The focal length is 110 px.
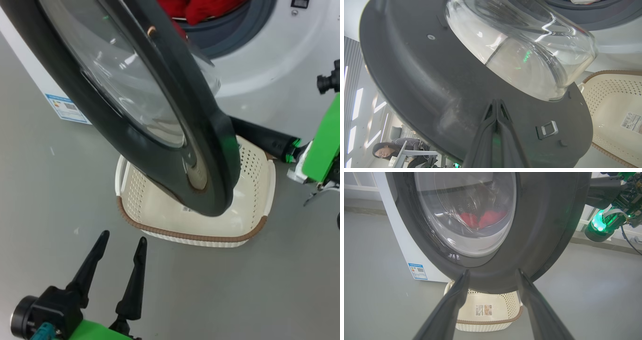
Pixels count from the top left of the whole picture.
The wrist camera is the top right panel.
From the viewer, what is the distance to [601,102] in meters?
0.374

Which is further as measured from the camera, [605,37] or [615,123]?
[615,123]

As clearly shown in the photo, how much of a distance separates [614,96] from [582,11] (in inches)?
11.89

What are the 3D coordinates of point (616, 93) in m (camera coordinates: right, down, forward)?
(0.408, 0.034, 0.361)

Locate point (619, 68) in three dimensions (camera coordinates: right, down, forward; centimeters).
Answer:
(37.1, -4.4, 32.0)

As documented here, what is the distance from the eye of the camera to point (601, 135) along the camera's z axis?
0.374m

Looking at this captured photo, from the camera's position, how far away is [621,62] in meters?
0.290

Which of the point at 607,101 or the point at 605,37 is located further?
the point at 607,101

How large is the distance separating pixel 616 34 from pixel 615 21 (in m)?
0.027

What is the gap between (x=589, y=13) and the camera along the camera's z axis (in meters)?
0.278

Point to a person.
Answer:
[390,149]

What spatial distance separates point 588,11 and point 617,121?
384mm

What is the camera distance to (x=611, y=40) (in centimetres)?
25.8

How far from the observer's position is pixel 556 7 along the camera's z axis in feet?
1.038

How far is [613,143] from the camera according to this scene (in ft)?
1.167

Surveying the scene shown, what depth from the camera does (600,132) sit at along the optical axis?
1.250ft

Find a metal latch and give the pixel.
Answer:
[548,128]

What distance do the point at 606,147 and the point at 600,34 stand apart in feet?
1.032
